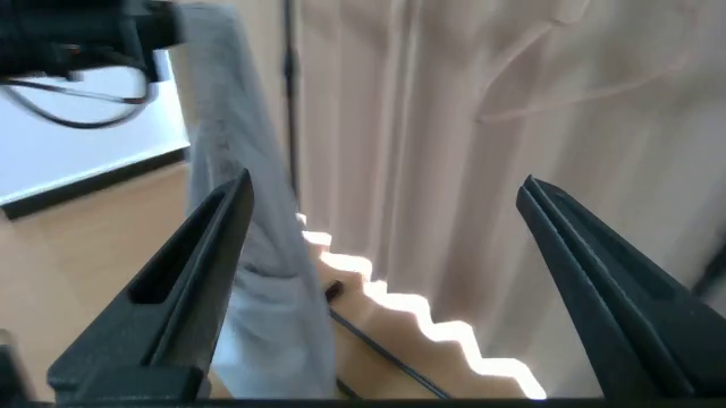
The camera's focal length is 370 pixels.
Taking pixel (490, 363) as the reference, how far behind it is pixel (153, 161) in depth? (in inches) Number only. 31.6
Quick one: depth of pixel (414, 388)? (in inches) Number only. 38.1
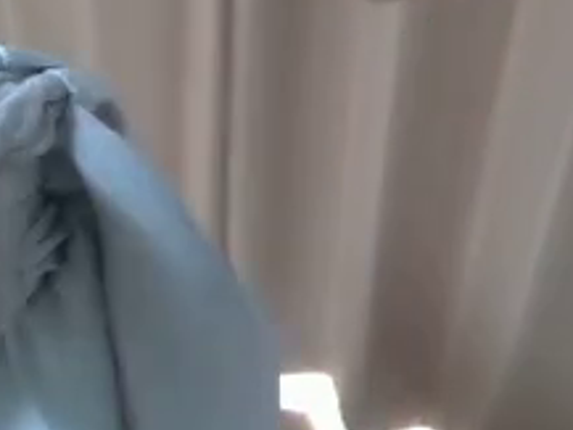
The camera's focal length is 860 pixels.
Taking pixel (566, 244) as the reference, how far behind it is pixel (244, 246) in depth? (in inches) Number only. 8.6
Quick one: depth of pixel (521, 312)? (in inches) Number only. 37.1
